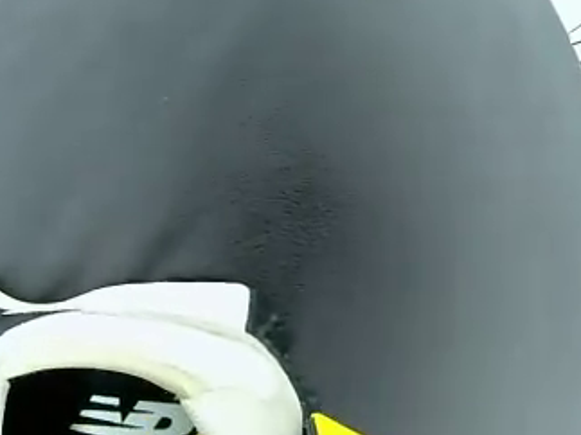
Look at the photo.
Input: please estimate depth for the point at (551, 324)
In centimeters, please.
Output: 19.4 centimeters
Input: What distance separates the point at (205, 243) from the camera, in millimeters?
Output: 171 millimeters
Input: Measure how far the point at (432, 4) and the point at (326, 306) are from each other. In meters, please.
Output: 0.198 meters
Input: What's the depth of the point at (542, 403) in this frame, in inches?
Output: 7.4 inches
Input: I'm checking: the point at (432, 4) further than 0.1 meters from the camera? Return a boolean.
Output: True
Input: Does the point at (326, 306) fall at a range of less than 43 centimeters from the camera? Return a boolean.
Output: True
